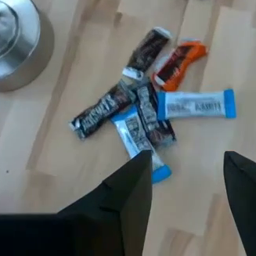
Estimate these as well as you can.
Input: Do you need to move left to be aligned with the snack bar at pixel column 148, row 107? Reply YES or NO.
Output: YES
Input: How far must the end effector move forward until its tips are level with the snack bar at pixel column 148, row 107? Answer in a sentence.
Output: The forward distance from the fingertips along the tool axis to the snack bar at pixel column 148, row 107 is 18.6cm.
